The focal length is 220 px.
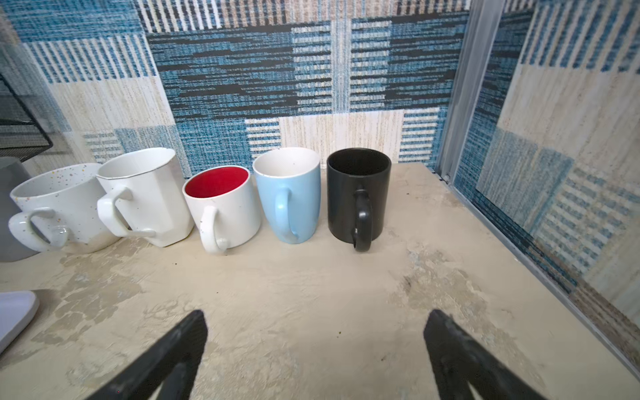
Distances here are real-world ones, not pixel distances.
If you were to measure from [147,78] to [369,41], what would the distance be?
41.2 centimetres

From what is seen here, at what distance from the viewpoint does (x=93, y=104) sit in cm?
43.8

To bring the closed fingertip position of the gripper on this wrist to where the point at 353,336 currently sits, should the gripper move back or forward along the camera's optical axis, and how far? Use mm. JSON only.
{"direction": "forward", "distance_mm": 113}

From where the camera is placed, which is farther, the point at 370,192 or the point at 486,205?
the point at 486,205

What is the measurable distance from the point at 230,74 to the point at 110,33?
20.3 centimetres

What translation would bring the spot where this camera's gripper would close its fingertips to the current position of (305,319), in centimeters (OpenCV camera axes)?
(-0.9, 6.2, 12.8)

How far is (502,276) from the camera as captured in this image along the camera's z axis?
24.9 cm

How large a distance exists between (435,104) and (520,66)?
137 mm

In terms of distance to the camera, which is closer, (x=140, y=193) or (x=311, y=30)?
(x=140, y=193)

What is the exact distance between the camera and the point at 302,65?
0.41 meters

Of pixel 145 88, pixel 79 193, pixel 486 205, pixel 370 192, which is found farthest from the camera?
pixel 145 88

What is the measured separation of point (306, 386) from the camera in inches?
7.02

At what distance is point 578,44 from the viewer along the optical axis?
0.816 ft

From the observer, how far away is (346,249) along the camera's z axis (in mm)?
294

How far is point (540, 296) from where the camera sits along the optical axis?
0.746ft

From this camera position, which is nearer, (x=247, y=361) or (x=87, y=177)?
(x=247, y=361)

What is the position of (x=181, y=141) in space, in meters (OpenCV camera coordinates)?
(-0.285, -0.110, 0.476)

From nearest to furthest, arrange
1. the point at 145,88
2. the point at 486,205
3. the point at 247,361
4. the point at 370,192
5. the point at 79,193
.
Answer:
the point at 247,361
the point at 370,192
the point at 79,193
the point at 486,205
the point at 145,88

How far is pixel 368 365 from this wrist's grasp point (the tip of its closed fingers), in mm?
132

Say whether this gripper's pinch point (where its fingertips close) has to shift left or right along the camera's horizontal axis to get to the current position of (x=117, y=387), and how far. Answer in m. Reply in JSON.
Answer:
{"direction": "left", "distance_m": 0.051}

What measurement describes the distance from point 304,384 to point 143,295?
0.20 meters

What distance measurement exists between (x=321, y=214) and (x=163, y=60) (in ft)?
1.26

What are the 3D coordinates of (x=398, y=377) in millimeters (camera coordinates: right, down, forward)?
(66, 135, 180)

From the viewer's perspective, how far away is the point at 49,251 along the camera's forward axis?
0.32 m

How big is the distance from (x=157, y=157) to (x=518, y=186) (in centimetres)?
52.2

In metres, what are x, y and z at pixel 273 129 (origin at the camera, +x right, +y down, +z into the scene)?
(-0.089, -0.131, 0.467)

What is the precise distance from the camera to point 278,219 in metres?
0.23
